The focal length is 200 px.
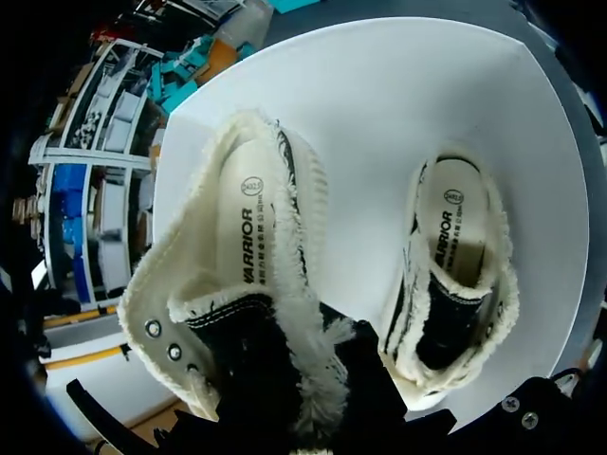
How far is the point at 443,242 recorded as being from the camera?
5.65 inches

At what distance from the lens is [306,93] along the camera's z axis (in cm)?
15.8

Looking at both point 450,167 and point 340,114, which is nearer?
point 450,167

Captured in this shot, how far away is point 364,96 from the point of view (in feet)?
0.584

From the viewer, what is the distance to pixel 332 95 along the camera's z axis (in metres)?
0.168

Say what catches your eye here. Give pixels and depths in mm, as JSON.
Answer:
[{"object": "shoebox", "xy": [380, 113], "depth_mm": 180}]

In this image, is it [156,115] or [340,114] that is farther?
[156,115]

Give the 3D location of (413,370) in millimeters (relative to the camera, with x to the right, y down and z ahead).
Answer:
(79, 103, 109)

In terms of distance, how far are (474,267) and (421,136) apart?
138mm

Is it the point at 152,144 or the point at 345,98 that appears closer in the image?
the point at 345,98

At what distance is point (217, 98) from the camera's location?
0.134 m

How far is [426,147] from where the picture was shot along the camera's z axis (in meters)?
0.165

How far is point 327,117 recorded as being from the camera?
0.633 feet

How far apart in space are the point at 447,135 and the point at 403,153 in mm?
57

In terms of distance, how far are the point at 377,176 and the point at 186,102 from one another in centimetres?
20.1

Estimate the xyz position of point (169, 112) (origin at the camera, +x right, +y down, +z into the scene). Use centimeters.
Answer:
(-90.0, -78.0, 88.1)

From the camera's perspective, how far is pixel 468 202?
12.7cm

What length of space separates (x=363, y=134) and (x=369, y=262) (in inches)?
5.37
